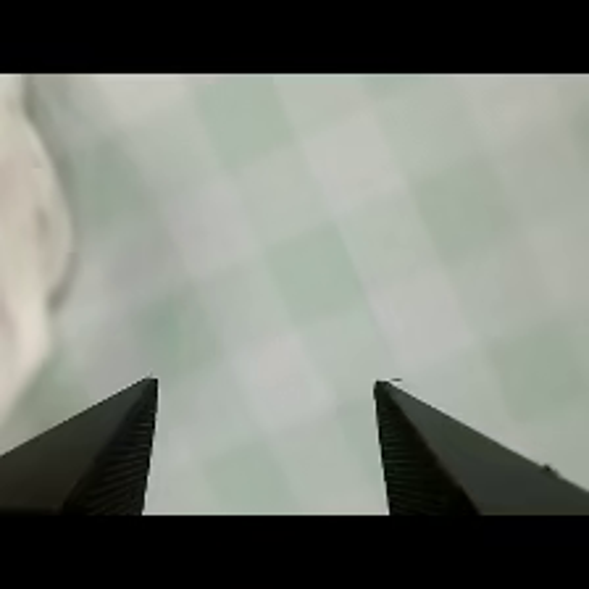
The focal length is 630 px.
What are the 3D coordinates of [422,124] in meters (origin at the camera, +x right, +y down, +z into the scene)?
(0.067, -0.082, 0.289)

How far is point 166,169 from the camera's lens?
12.00 inches

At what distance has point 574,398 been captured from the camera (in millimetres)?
291

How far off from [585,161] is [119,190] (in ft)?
0.709

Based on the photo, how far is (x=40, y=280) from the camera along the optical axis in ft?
1.029

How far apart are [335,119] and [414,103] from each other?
0.119ft

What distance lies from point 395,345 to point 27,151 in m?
0.198

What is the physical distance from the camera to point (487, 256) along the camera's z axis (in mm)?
291

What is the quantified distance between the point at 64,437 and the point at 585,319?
0.262 metres

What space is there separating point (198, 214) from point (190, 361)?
0.238ft

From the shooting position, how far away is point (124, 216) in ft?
1.016

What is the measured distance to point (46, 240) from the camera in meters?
0.310

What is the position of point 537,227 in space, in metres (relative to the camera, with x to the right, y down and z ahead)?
(0.120, -0.035, 0.288)

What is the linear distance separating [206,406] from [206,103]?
0.147 metres

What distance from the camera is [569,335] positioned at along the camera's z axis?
0.950 ft

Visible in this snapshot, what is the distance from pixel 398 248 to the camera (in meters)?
0.296

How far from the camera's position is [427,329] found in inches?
11.71

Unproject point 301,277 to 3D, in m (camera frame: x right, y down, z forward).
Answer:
(0.013, -0.013, 0.303)
